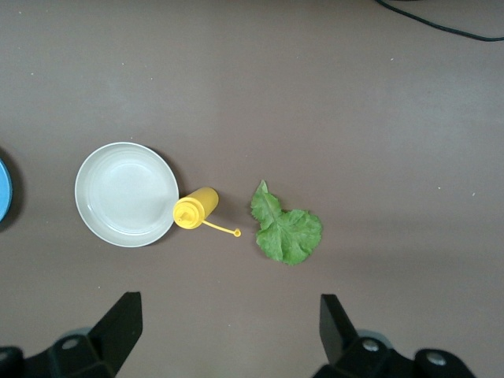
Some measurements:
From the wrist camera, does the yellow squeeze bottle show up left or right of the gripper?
Easy: left.
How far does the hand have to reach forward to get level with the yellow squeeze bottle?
Around 10.8 inches to go.
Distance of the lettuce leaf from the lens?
About 22.6 inches from the camera.
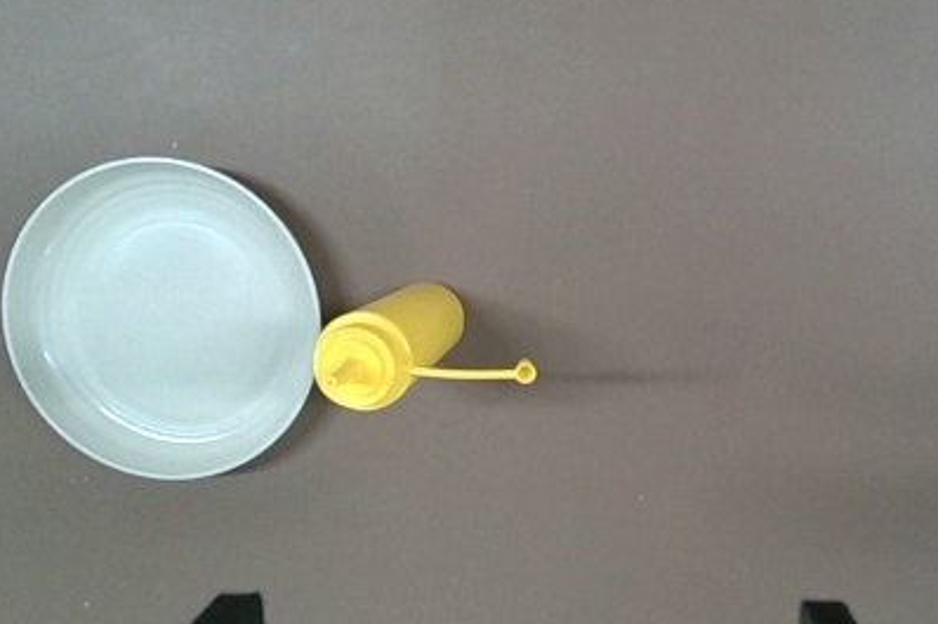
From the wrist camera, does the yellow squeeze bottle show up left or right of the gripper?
Easy: left.
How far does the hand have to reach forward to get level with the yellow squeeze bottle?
Around 10.5 inches to go.
